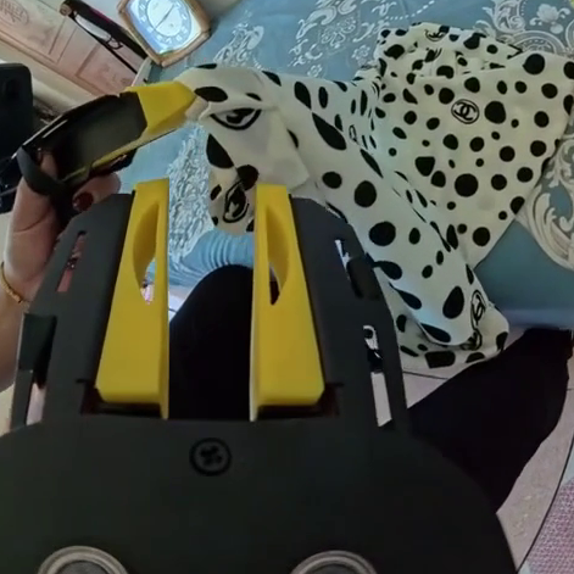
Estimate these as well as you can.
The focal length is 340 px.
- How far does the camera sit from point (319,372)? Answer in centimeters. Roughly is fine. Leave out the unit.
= 7
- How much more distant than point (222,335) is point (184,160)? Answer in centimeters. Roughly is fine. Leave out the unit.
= 29
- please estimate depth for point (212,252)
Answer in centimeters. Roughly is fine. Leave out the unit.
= 56
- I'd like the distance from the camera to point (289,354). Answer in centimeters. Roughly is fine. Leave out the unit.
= 7
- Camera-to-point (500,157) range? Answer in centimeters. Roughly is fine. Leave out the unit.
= 30
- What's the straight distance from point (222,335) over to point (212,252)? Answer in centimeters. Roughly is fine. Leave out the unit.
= 18
